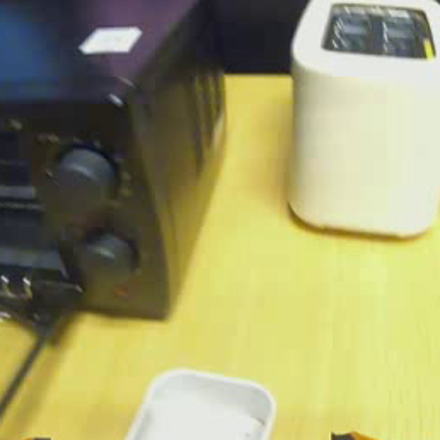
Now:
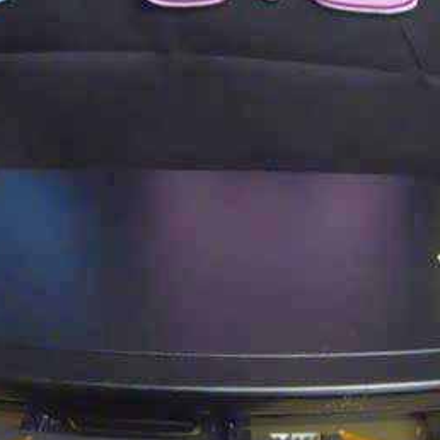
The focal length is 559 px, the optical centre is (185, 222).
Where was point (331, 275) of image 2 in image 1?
[7, 57]
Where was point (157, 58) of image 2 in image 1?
out of view
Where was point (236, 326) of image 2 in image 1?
out of view
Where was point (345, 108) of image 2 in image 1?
out of view
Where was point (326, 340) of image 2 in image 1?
out of view
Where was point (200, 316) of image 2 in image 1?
out of view
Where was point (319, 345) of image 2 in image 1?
out of view
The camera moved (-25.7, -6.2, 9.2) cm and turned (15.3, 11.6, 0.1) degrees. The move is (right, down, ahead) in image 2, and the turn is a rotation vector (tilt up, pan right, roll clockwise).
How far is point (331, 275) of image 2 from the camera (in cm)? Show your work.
Match in image 1: (7, 57)
Lens distortion: too large to triangulate
Depth by eye ~ 24.7 cm
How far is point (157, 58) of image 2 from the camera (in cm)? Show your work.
Match in image 1: out of view, so can't triangulate
Depth by eye ~ 65.7 cm
